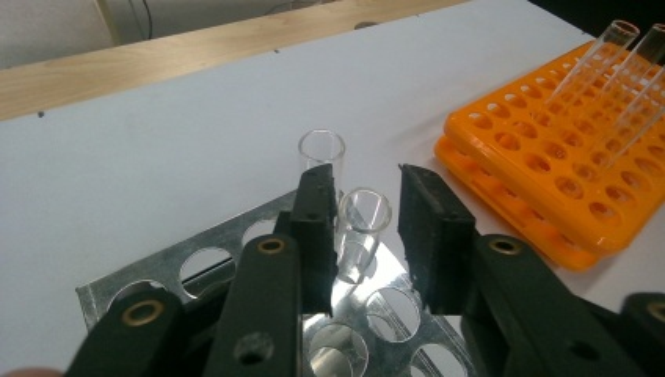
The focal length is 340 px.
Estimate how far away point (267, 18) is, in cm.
41.4
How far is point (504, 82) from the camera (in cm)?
35.2
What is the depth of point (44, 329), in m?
0.164
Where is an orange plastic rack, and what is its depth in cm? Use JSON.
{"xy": [581, 208], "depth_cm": 19.0}
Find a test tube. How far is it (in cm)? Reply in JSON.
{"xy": [620, 35], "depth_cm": 18.6}
